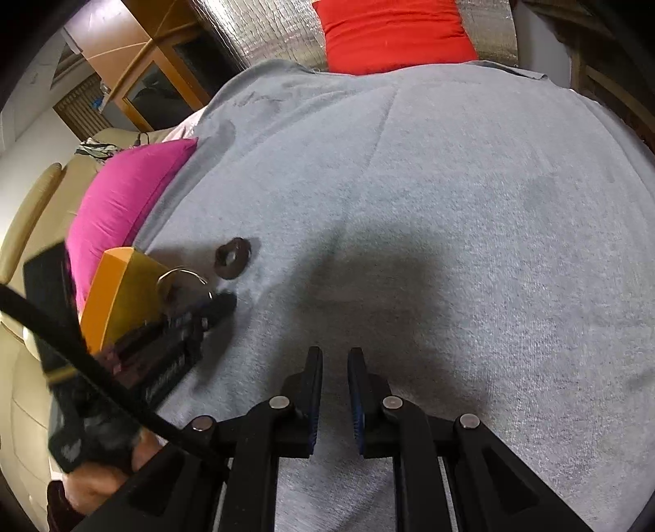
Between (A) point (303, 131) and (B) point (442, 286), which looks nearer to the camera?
(B) point (442, 286)

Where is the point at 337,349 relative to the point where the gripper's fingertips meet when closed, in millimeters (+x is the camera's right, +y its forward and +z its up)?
(2, 13, 1)

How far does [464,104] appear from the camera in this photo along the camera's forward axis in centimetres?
21.7

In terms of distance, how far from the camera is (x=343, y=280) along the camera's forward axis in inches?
6.39

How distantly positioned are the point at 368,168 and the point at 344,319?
14.0 cm

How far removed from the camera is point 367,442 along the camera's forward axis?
2.60 inches

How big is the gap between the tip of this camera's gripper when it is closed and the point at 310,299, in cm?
4.8

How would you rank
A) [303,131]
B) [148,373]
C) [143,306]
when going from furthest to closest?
[303,131]
[143,306]
[148,373]

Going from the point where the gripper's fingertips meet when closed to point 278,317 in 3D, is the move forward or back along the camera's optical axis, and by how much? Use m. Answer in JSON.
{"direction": "forward", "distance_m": 0.039}

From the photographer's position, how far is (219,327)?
0.624 ft

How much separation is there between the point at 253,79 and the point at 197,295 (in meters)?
0.538

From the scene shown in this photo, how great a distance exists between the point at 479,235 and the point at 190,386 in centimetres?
24.4

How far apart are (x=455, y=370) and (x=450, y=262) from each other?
2.53 inches

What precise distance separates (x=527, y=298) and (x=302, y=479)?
16.5 cm

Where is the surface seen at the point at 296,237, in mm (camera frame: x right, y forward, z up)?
(-28, 198, 40)

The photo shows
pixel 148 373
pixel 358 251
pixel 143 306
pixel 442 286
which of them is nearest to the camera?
pixel 148 373

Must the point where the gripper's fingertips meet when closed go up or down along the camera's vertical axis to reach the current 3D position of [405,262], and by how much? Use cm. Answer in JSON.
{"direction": "up", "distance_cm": 5.2}

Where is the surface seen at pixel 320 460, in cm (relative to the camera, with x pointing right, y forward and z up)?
(-0.6, 11.4, -9.5)

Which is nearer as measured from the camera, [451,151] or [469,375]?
[469,375]

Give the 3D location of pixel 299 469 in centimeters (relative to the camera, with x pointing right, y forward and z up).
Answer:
(-1.8, 11.5, -10.3)

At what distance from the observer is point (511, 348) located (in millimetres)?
106

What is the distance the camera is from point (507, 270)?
0.124 metres

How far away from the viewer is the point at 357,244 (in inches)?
6.72

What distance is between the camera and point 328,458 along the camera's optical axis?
0.374 ft

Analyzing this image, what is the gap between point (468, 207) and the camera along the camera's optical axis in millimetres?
151

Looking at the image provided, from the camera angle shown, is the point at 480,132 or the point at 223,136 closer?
the point at 480,132

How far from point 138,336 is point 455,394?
0.219m
